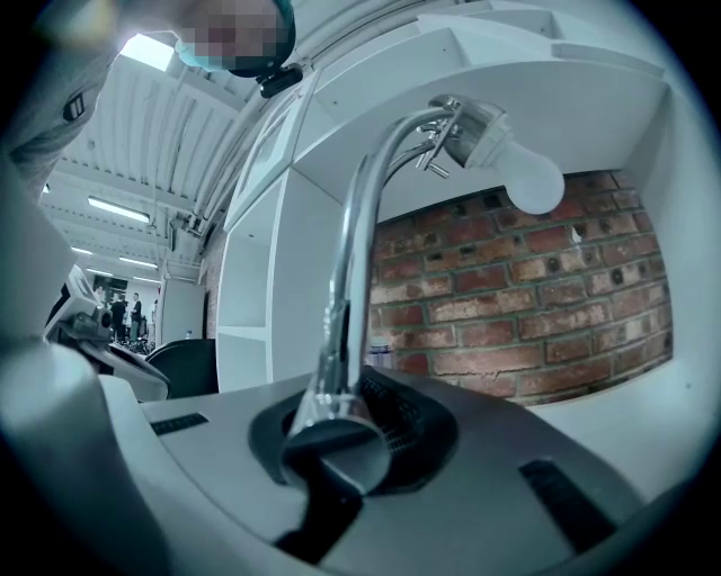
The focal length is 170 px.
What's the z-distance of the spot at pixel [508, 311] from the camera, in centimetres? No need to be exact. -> 28 centimetres
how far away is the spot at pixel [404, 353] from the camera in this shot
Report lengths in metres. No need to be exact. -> 0.38 metres
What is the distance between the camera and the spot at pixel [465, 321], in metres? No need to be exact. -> 0.32 metres
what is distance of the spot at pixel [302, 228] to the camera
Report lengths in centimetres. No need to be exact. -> 23 centimetres
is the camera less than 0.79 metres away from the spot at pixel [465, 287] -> yes
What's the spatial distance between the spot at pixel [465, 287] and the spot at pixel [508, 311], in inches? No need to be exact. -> 4 inches
